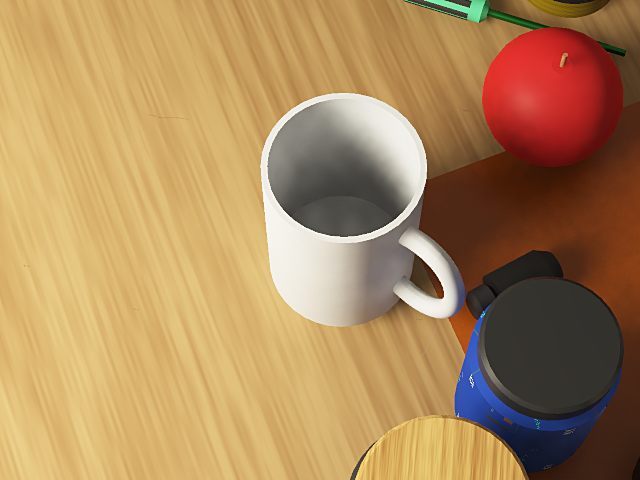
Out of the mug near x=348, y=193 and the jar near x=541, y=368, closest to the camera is the jar.
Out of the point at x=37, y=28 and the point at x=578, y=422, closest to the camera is the point at x=578, y=422.
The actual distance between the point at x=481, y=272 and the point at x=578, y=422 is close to 5.5 inches.
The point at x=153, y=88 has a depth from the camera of 31.1 inches.
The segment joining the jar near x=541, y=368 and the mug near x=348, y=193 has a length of 7.1 inches.
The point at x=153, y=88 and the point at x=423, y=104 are 5.9 inches apart.
